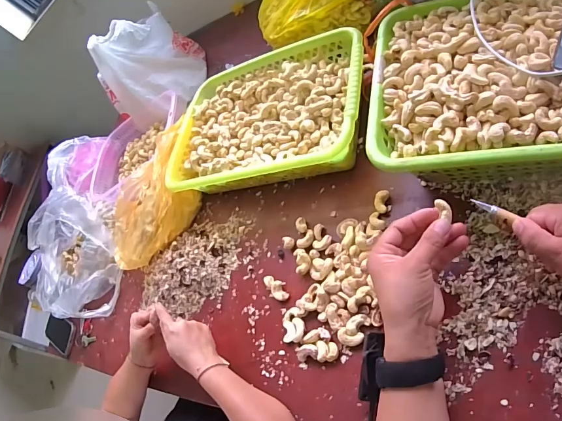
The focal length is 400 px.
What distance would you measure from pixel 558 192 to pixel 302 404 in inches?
14.32

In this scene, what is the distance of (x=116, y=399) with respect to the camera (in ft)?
1.841

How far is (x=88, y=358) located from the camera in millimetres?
742

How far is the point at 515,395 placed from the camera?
298 mm

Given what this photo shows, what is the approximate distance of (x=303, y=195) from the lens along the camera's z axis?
0.565 meters

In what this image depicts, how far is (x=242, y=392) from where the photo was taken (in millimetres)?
418

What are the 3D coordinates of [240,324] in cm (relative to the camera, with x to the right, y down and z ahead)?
(-5.6, 15.3, 52.6)

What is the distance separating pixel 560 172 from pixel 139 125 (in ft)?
2.747

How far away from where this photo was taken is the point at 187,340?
18.00 inches

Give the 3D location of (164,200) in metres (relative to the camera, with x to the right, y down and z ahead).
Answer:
(-0.194, -0.020, 0.653)

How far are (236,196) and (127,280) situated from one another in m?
0.291

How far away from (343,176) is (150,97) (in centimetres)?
54.1

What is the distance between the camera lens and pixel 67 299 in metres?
0.701

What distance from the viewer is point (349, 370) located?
0.411 m

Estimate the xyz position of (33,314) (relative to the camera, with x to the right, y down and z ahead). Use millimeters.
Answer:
(-1194, 457, 1612)

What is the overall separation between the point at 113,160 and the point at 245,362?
0.660 m

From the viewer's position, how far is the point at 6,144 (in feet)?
5.727
